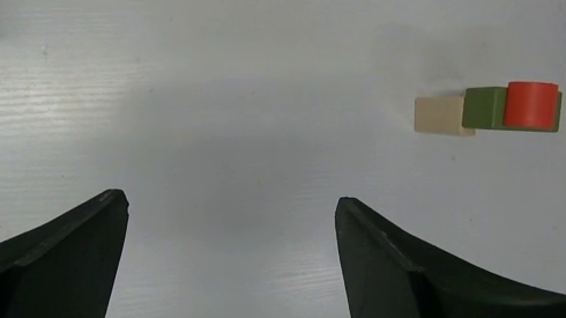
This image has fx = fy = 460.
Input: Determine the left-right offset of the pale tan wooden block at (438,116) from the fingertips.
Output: 0.160 m right to line up with the pale tan wooden block at (438,116).
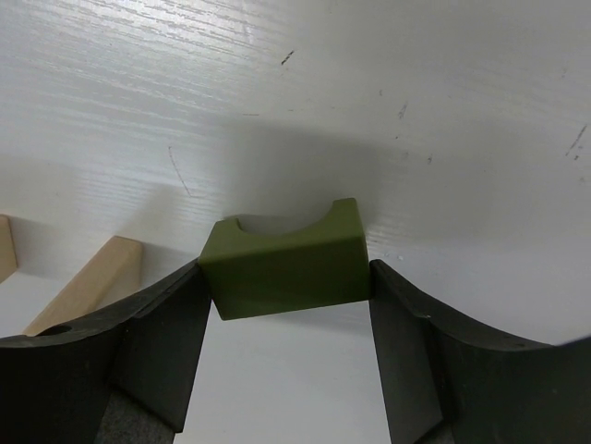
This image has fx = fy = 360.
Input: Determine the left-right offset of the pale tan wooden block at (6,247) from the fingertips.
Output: 0.127 m left to line up with the pale tan wooden block at (6,247).
